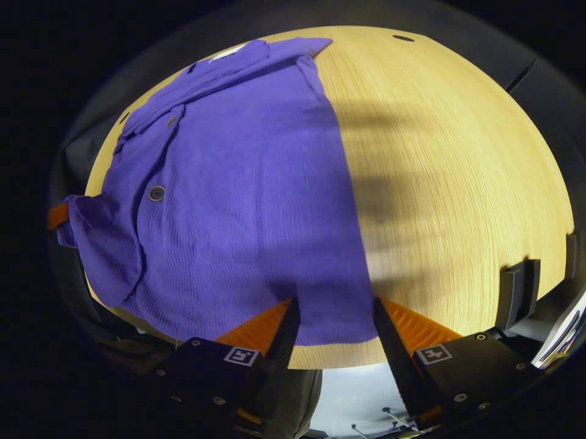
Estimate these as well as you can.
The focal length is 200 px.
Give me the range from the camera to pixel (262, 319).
It's 10.9 centimetres away.
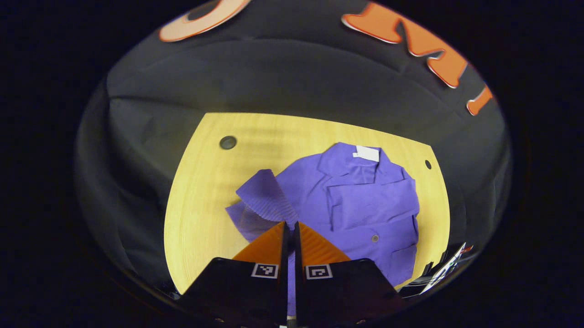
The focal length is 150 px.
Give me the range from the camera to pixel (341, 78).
It's 26.8 centimetres away.
